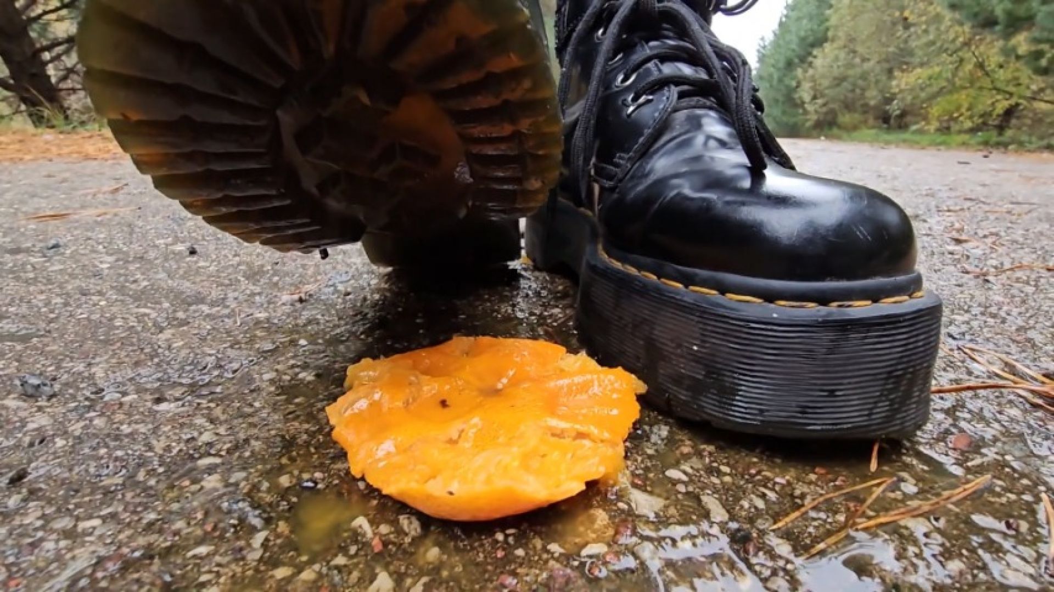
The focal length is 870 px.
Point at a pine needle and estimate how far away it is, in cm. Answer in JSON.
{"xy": [926, 505], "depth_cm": 24.0}
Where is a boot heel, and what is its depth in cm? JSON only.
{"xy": [447, 246], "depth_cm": 38.3}
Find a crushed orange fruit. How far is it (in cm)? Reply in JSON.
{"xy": [484, 426], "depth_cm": 25.0}
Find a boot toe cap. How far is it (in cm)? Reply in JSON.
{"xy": [762, 226], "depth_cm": 25.9}
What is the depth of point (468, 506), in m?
0.220
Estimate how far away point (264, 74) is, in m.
0.242
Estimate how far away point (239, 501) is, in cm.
23.8
